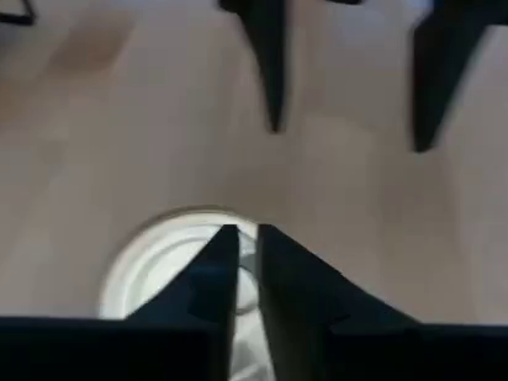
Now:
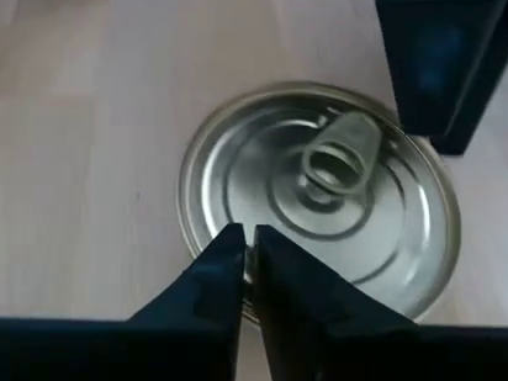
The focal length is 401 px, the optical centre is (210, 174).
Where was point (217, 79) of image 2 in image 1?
[142, 189]
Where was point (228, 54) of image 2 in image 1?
[157, 173]
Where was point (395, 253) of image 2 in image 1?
hidden
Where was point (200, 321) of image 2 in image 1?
on the gripper
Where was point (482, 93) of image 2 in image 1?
moved
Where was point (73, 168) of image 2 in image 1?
[26, 231]
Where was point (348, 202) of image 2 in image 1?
hidden
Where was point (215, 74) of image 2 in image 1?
[142, 185]
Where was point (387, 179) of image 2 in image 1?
hidden
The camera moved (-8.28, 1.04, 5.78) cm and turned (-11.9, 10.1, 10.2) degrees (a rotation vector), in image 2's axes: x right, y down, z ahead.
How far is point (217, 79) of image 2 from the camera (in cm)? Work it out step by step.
Match in image 1: (142, 189)
Lens distortion: small
With the camera's turn undone = (142, 189) rotated by (11.9, -10.1, -10.2) degrees = (62, 123)
Parallax in x = 62 − 217 = -155 px
Pixels from centre = 62 − 210 = -148 px
Depth = (focal length × move right − pixels from centre × move ahead) / parallax = (401 × (-8.28) − (-148) × 5.78) / (-155) = (-3320.28 − (-855.44)) / (-155) = -2464.84 / (-155) = 15.9 cm
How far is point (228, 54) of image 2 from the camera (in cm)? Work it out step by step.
Match in image 1: (157, 173)
Lens distortion: small
With the camera's turn undone = (157, 173) rotated by (11.9, -10.1, -10.2) degrees = (74, 104)
Parallax in x = 74 − 228 = -154 px
Pixels from centre = 74 − 210 = -136 px
Depth = (focal length × move right − pixels from centre × move ahead) / parallax = (401 × (-8.28) − (-136) × 5.78) / (-154) = (-3320.28 − (-786.08)) / (-154) = -2534.2 / (-154) = 16.5 cm
